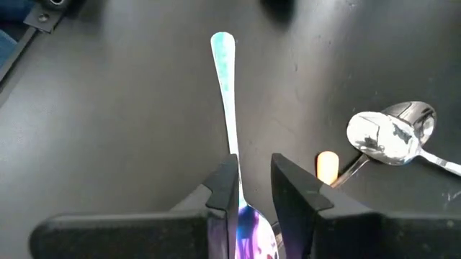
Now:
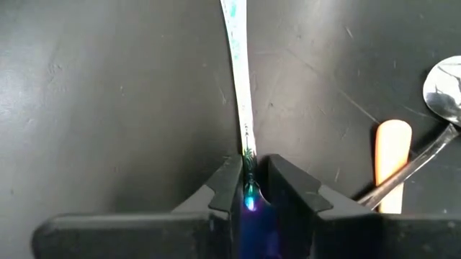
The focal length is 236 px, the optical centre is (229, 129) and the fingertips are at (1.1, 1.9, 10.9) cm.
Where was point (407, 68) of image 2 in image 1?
[336, 119]
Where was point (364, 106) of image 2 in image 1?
[309, 142]
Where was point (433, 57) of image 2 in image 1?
[353, 111]
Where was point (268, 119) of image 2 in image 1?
[249, 152]
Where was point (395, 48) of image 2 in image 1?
[329, 107]
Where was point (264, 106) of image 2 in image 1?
[246, 143]
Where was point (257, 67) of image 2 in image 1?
[240, 120]
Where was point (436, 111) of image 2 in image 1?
[354, 146]
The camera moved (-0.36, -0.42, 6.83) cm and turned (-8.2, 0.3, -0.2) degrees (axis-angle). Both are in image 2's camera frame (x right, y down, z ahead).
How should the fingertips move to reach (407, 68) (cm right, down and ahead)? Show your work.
In image 1: (336, 119)
Lens distortion: small
Without the rotation = (336, 119) rotated by (8.2, -0.3, 0.2) degrees = (336, 85)
Disparity in x = 336 - 407 = -71 px
Pixels from centre = 336 - 229 = 107 px
Depth = (focal length · move right - pixels from centre · move ahead) / disparity = (236 · (-0.36) - 107 · 6.83) / (-71) = (-84.96 - 730.81) / (-71) = -815.77 / (-71) = 11.5 cm
Right of the camera = (x - centre x) · depth / focal length = (407 - 229) · 11.5 / 236 = 8.7 cm
Down from the camera = (y - centre y) · depth / focal length = (68 - 129) · 11.5 / 236 = -3.0 cm
From the fingertips = (right, down, depth) - fingertips = (8.7, -3.0, 11.5) - (1.1, 1.9, 10.9) = (7.6, -4.9, 0.6) cm
Between the fingers? no
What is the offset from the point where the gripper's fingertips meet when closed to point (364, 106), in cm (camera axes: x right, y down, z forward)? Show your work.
In image 1: (309, 142)
Lens distortion: small
Without the rotation = (309, 142) rotated by (8.2, -0.3, 0.2) degrees = (308, 108)
Disparity in x = 308 - 364 = -56 px
Pixels from centre = 308 - 229 = 79 px
Depth = (focal length · move right - pixels from centre · move ahead) / disparity = (236 · (-0.36) - 79 · 6.83) / (-56) = (-84.96 - 539.57) / (-56) = -624.53 / (-56) = 11.2 cm
Right of the camera = (x - centre x) · depth / focal length = (364 - 229) · 11.2 / 236 = 6.4 cm
Down from the camera = (y - centre y) · depth / focal length = (106 - 129) · 11.2 / 236 = -1.1 cm
From the fingertips = (right, down, depth) - fingertips = (6.4, -1.1, 11.2) - (1.1, 1.9, 10.9) = (5.3, -3.0, 0.3) cm
Between the fingers? no
